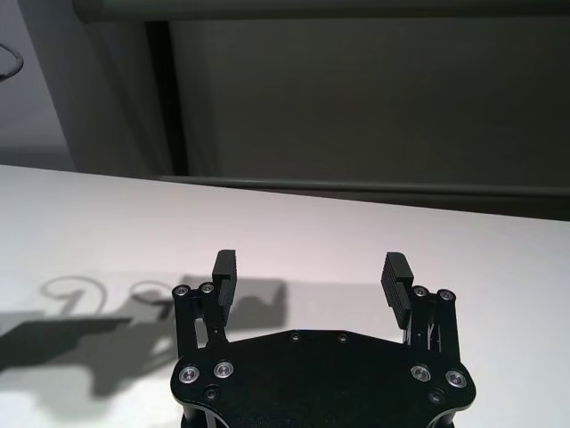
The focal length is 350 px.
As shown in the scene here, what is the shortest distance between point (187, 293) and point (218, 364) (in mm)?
41

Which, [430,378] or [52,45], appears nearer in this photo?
[430,378]

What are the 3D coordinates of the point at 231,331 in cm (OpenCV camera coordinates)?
(-4.4, 8.9, 27.5)

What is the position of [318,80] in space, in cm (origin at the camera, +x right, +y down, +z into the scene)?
(7.3, -32.1, 82.1)

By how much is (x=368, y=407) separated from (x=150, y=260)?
0.996 ft

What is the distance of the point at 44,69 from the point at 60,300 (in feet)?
1.380

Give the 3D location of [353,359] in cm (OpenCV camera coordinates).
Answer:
(2.1, 4.4, 10.9)

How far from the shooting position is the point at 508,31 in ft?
2.380

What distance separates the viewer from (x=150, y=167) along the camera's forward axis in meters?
0.890

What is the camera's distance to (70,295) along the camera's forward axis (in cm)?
31.0

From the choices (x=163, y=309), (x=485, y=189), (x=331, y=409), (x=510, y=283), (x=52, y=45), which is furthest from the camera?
(x=485, y=189)

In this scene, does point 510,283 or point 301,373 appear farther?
point 510,283

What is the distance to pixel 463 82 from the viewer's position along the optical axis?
78.5cm

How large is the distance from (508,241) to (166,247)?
0.368 metres

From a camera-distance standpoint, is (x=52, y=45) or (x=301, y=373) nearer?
(x=301, y=373)

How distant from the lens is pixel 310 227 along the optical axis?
0.403 metres

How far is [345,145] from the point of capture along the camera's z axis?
35.24 inches

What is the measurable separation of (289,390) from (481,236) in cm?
35.6

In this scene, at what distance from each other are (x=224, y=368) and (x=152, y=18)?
0.681 metres

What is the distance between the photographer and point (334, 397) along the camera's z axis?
0.098 m

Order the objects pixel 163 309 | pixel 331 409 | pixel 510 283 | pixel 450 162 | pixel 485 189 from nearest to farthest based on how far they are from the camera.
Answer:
1. pixel 331 409
2. pixel 163 309
3. pixel 510 283
4. pixel 485 189
5. pixel 450 162

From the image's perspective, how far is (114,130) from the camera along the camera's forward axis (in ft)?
2.385

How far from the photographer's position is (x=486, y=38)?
0.736 m
